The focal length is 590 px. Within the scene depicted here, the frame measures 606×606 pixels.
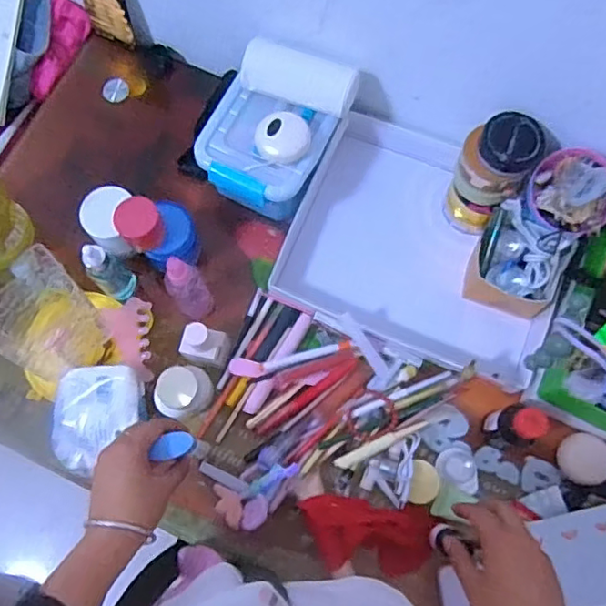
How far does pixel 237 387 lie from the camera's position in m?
0.664

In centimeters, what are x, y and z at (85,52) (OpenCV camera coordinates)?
(-28.8, -33.3, 77.8)

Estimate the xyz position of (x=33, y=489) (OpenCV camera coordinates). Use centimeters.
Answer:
(-64.2, 44.3, 139.9)

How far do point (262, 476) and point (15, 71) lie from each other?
1.948 feet

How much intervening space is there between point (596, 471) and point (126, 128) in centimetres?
69.5

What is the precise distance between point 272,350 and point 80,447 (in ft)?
0.754

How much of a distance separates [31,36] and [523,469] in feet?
2.604

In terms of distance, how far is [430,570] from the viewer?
0.615 meters

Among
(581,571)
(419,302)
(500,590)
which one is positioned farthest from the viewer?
(419,302)

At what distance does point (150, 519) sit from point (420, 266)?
409mm

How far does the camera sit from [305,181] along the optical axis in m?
0.662

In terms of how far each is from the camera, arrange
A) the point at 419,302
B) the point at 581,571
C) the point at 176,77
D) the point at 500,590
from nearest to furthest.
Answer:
the point at 500,590
the point at 581,571
the point at 419,302
the point at 176,77

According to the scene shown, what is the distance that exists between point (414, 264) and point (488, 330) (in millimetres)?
114

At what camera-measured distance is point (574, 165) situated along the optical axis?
0.590 m

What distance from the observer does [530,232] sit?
642mm

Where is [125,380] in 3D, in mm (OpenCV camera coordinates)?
(-190, 83, 629)

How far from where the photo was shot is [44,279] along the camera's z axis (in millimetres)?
643

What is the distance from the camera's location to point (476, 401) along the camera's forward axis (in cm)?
68.0

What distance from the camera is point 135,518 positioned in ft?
1.659

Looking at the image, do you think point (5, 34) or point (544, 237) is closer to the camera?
point (544, 237)

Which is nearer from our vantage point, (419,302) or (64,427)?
(64,427)

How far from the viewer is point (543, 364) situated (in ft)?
1.933
